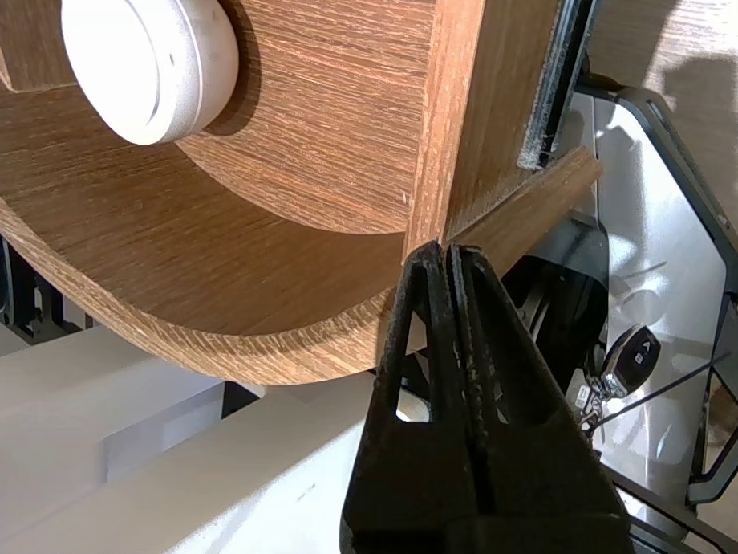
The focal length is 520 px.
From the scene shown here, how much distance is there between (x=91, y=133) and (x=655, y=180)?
1.325ft

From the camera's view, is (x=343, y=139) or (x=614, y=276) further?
(x=614, y=276)

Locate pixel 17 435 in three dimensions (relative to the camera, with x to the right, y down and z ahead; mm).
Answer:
(-158, 71, 236)

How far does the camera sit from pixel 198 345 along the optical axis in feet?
0.659

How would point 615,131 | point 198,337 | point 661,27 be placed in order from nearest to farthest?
point 198,337
point 615,131
point 661,27

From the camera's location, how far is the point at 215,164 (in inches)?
11.40

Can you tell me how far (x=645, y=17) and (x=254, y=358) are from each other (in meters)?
0.634

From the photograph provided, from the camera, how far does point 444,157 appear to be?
0.132 metres

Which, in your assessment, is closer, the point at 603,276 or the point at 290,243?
the point at 290,243

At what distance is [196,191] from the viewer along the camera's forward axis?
0.288 metres

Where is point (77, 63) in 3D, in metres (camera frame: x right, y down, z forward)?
(-0.139, -0.102, 0.250)

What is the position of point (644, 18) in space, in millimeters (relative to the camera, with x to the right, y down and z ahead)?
(323, -303, 582)

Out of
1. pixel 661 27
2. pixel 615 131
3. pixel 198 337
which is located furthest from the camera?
pixel 661 27

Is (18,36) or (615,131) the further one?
(615,131)

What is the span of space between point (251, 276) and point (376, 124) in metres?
0.087

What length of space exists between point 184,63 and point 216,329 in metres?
0.118

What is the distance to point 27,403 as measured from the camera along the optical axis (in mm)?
236

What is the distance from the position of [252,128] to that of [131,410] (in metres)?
0.165

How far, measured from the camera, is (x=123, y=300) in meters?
0.225

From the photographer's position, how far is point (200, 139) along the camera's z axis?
0.289 m

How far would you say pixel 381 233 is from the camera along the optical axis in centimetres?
23.7

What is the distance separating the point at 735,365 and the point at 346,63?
44.8cm

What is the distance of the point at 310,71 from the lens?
23.1cm
